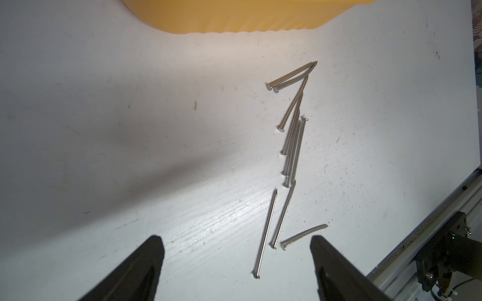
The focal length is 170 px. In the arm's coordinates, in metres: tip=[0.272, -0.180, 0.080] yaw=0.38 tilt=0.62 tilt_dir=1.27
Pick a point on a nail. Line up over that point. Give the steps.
Nail: at (275, 192)
Going straight down, the gripper lands at: (208, 204)
Gap right in the image: about 0.073 m
Gap up in the image: about 0.003 m
Image right, in the arm's axes = (cos(yaw), sin(yaw)) = (cos(0.38), sin(0.38)) = (0.929, 0.371)
Image up, in the arm's axes = (-sin(yaw), cos(yaw)) = (-0.371, 0.929)
Move = gap right * image right + gap up * image up = 0.073 * (0.929, 0.371) + 0.003 * (-0.371, 0.929) = (0.067, 0.030) m
New position = tip + move = (0.272, -0.180) + (0.067, 0.030) = (0.339, -0.150) m
Length of the move = sqrt(0.067^2 + 0.030^2) = 0.073 m
Lined up before the move (within 0.02 m)? 0.073 >= 0.02, so no
